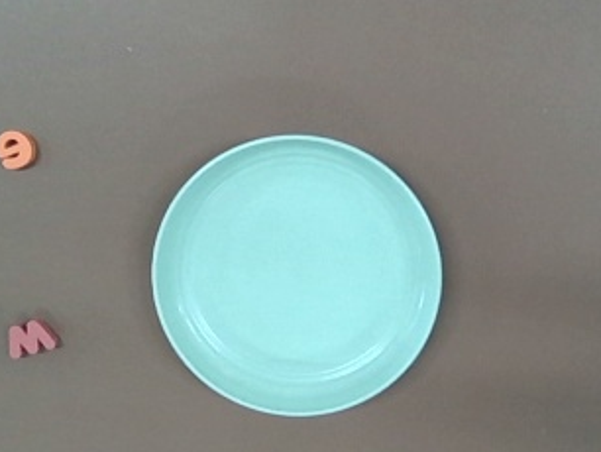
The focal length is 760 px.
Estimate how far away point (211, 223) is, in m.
0.530
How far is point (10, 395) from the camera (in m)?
0.576
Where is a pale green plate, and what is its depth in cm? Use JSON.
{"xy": [297, 278], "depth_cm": 54.2}
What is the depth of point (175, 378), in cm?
56.9
